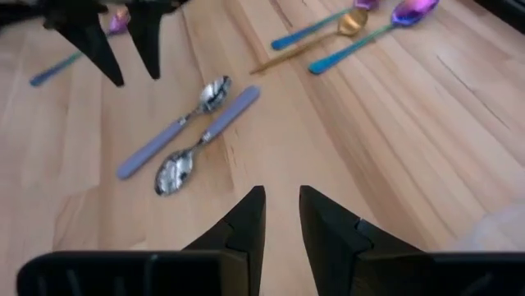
Would a person facing the camera see the teal handle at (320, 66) to the right of the silver spoon at (174, 172)?
A. no
B. yes
A
Looking through the wrist camera, on which side of the gripper would you not find the gold spoon at (353, 20): right or left?
A. right
B. left
B
Suppose the frame were flipped horizontally; would the silver spoon at (174, 172) then be rightward of the gold spoon at (353, 20)?
A. no
B. yes
B
